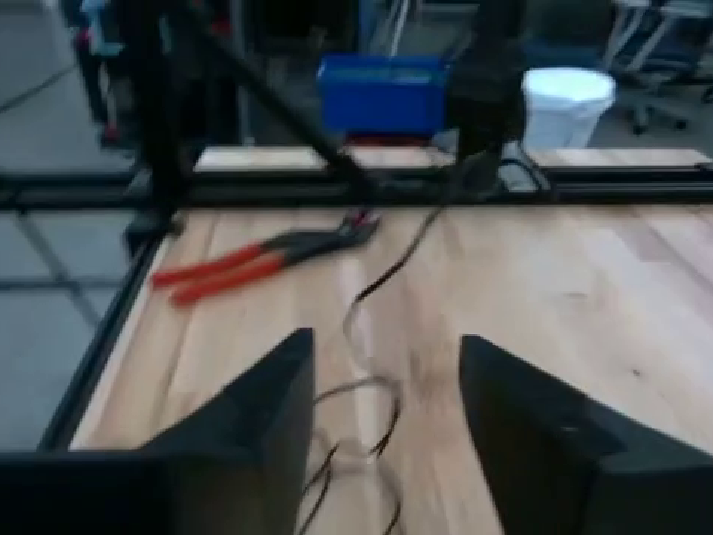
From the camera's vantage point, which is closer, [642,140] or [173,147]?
[173,147]

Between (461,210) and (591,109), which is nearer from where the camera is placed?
(461,210)

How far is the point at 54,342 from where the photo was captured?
4.612 ft

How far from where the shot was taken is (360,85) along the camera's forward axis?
182.2 centimetres

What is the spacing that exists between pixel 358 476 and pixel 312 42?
3.307m

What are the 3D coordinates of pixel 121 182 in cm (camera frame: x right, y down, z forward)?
(-28.1, -10.2, 56.6)

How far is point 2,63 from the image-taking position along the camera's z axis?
364.0 cm

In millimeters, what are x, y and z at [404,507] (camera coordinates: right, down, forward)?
(28, 137, 274)

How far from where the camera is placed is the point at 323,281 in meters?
0.447

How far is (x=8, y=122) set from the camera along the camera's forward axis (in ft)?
9.122

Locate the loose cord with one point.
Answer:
(397, 404)

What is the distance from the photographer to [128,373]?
1.137ft

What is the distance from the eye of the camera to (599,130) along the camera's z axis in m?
3.090

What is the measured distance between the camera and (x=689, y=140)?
2.955 metres

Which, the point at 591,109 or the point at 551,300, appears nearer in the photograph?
the point at 551,300

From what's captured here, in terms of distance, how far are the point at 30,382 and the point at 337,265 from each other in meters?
1.232

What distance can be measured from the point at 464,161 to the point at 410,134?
4.836ft

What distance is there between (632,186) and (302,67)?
261.7 centimetres
